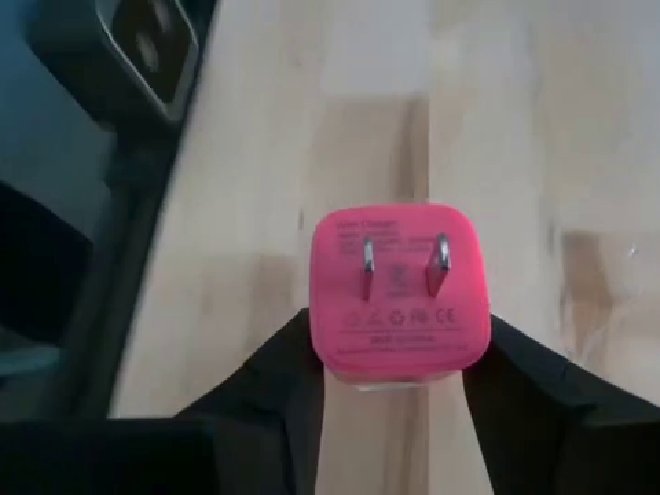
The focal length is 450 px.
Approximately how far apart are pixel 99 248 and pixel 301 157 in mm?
78

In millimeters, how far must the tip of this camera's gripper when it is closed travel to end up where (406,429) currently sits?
39

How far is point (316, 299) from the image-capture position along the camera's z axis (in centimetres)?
8.8

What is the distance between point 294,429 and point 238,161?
122 millimetres

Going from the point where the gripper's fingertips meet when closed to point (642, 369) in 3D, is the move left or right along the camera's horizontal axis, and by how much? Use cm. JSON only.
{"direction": "right", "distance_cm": 7.6}

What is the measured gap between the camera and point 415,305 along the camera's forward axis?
84 mm

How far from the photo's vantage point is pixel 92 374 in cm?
14.3

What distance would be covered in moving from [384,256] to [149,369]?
0.09 meters

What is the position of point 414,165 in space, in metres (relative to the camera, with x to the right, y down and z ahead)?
(0.031, -0.030, 0.161)

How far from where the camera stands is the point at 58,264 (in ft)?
0.53

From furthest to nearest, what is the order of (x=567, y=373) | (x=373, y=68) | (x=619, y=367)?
(x=373, y=68), (x=619, y=367), (x=567, y=373)

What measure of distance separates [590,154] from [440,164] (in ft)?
0.18

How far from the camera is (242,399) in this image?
63mm

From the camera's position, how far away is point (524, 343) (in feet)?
0.27

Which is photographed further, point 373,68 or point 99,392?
point 373,68

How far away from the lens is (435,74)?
0.580 feet

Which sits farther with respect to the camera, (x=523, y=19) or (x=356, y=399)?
(x=523, y=19)

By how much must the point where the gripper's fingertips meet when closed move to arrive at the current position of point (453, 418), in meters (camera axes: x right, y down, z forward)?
(0.018, 0.031, 0.018)

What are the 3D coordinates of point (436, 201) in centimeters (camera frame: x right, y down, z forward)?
(3.8, -1.6, 15.4)

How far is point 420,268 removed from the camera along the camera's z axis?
0.285ft

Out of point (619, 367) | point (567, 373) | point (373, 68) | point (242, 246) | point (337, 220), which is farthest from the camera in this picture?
point (373, 68)

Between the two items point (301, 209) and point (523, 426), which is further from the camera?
point (301, 209)

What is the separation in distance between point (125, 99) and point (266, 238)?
6.5 cm

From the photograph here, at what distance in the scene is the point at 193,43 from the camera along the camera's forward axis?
176mm

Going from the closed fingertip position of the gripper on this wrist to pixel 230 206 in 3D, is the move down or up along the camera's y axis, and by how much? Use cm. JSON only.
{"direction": "up", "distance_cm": 3.3}

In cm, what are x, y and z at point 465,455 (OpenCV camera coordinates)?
(3.8, 5.9, 12.2)

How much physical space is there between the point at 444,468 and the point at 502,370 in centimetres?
6.1
